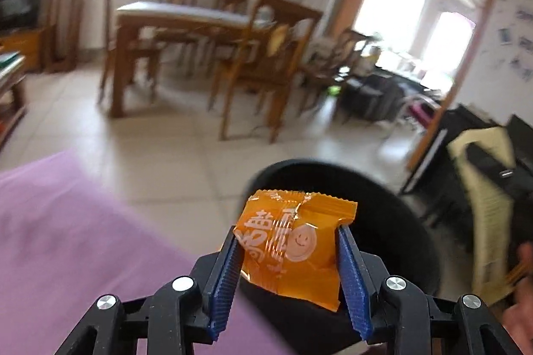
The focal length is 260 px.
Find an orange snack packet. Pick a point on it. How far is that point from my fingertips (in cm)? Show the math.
Where the fingertips would meet: pixel (283, 241), depth ≈ 13.1 cm
Orange snack packet: pixel (285, 231), depth ≈ 10.8 cm
Ahead = object depth − fingertip depth = 10.8 − 13.1 = -2.3 cm
Right of the fingertips ≈ 0.1 cm
Down from the fingertips ≈ -1.0 cm
Straight-line distance = √(ahead² + right² + down²) = √((-2.3)² + 0.1² + (-1.0)²) = 2.5 cm
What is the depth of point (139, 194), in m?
1.152
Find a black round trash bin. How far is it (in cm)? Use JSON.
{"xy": [386, 229], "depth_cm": 39.0}
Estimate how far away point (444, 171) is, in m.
1.677
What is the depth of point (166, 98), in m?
2.010
